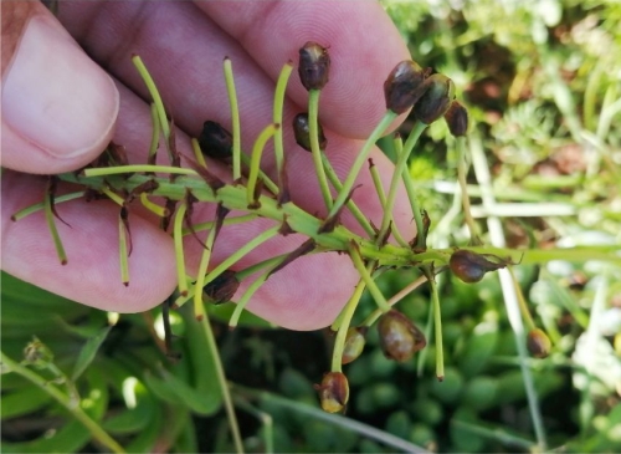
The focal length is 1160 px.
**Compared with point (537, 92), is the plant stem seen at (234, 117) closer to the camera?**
yes

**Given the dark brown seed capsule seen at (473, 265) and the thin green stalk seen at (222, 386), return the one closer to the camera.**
the dark brown seed capsule

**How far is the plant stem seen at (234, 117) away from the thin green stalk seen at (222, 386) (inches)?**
3.7 inches

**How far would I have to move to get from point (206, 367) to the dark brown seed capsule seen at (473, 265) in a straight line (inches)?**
4.1 inches

